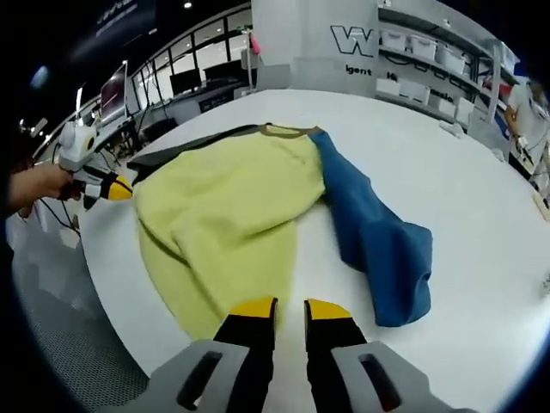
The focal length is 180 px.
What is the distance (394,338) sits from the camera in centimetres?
10.1

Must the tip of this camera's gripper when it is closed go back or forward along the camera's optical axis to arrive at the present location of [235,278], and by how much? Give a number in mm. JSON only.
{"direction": "forward", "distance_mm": 22}

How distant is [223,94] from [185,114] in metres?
0.551

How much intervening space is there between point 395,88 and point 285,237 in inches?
83.18

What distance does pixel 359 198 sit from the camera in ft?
0.594

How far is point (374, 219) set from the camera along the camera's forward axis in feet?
0.528

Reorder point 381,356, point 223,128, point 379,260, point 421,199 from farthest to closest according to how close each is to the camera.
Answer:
1. point 223,128
2. point 421,199
3. point 379,260
4. point 381,356

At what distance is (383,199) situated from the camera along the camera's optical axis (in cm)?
21.1

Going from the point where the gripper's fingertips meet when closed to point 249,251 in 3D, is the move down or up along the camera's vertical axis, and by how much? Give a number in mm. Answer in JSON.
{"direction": "up", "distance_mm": 20}

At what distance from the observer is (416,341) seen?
9.4 cm

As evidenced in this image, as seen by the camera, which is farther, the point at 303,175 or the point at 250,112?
the point at 250,112

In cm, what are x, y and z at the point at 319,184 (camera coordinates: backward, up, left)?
(-22.2, 3.8, -4.2)

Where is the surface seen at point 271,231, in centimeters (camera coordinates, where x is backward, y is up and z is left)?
(-18.6, -1.7, 1.4)

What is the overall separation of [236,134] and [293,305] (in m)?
0.372

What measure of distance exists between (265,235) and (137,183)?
12.43 inches

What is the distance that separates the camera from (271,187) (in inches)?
9.24

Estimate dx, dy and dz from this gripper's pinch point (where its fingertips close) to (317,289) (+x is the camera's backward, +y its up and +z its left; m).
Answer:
(-0.014, -0.007, -0.015)

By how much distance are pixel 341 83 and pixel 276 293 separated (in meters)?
1.628

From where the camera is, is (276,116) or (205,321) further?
(276,116)

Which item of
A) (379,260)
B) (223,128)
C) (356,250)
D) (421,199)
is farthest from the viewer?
(223,128)

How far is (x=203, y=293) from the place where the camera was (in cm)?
14.0

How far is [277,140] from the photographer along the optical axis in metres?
0.334

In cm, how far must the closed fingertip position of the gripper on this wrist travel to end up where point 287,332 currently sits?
3.6

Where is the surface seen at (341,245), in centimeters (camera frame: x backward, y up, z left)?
(-16.4, -2.9, -5.2)

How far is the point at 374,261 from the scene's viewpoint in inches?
4.99

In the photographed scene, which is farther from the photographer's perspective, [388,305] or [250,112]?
[250,112]

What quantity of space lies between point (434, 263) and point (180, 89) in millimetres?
3225
